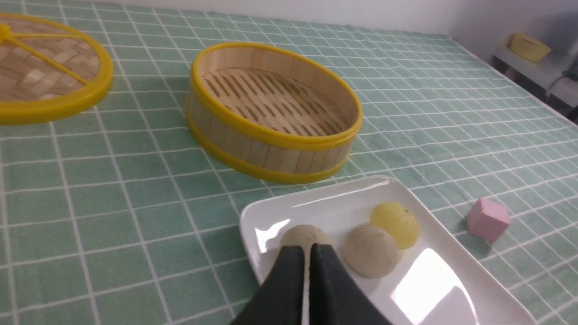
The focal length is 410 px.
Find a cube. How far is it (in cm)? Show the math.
Location: (486, 218)
Edge pixels: (480, 237), (495, 203)
Span in the image = √((495 - 480)² + (237 - 203)²) = 37 px
Real span ≈ 4.6 cm
Distance from the camera = focal length × real span / span in the image = 410 × 4.6 / 37 = 51.0 cm
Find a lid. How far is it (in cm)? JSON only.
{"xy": [55, 61], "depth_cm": 46.8}
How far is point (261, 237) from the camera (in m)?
0.383
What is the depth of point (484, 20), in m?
1.214
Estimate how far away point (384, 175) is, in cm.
55.0
